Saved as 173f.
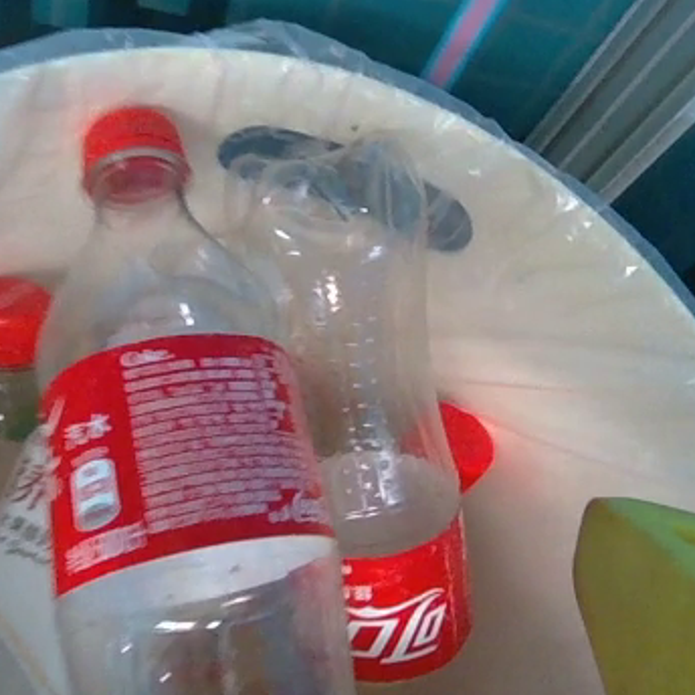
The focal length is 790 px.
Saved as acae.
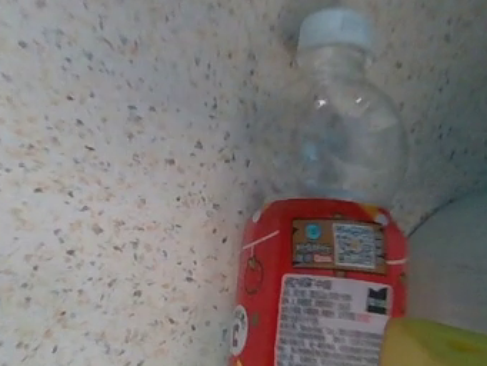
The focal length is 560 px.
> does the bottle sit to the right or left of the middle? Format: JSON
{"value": "right"}
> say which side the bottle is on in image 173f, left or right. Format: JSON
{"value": "left"}
